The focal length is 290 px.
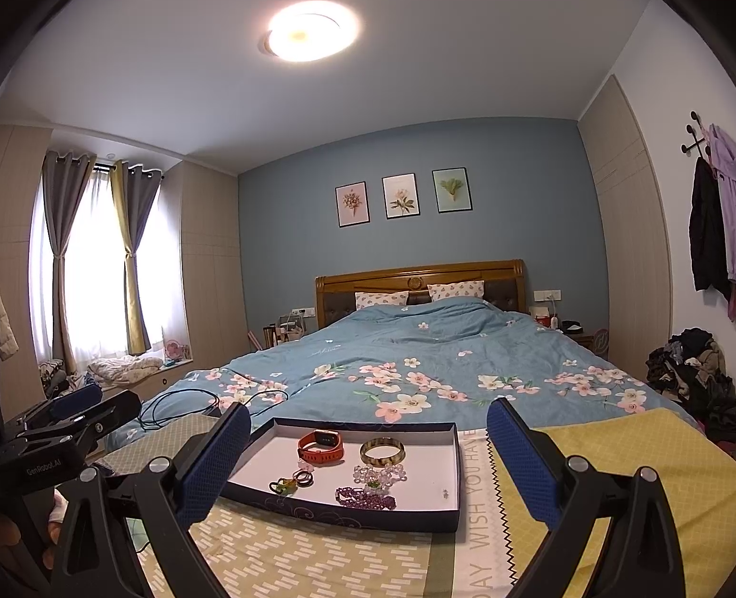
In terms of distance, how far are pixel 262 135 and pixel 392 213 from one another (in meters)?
1.434

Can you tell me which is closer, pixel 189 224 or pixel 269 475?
pixel 269 475

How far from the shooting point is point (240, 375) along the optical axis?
115.3 cm

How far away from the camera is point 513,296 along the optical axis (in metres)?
2.133

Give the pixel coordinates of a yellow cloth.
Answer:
[628, 469]

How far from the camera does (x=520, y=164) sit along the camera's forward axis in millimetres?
2143

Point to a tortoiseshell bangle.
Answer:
(382,452)

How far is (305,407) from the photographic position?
26.69 inches

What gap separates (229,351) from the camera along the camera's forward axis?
2.718 metres

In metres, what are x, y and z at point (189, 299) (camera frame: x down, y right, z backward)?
(-0.023, -1.620, -2.305)

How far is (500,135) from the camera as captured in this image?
85.60 inches

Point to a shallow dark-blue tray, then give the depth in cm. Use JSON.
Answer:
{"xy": [347, 515], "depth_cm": 22.6}

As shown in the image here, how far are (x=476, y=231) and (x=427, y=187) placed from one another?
56.8cm

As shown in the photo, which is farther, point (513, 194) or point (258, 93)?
point (513, 194)

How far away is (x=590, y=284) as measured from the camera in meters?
2.015

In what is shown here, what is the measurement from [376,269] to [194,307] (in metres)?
1.710

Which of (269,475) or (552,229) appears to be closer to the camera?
(269,475)

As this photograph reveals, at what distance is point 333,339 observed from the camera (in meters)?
1.760

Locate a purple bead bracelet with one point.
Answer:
[366, 499]

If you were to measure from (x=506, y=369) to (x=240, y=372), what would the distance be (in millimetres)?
1109

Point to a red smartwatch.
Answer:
(321, 445)

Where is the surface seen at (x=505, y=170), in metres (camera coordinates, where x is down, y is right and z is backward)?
(-1.152, 1.194, -2.191)
